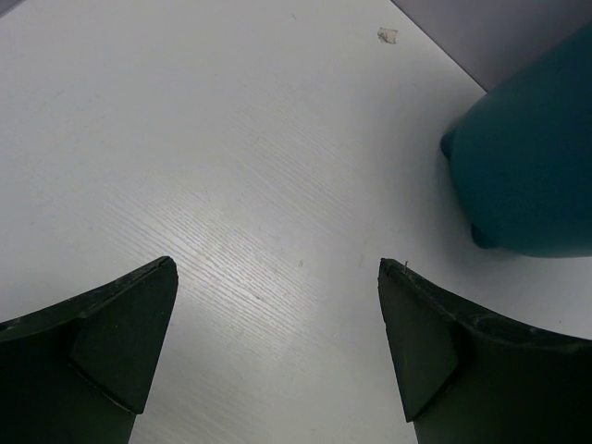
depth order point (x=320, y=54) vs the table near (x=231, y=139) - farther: point (x=320, y=54)
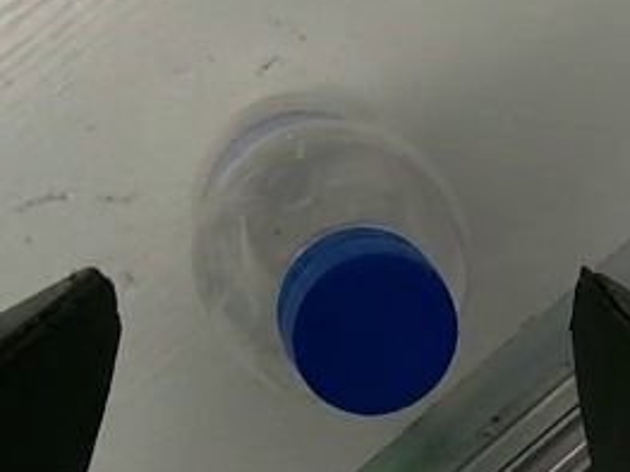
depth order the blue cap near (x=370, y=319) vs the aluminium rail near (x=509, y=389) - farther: the aluminium rail
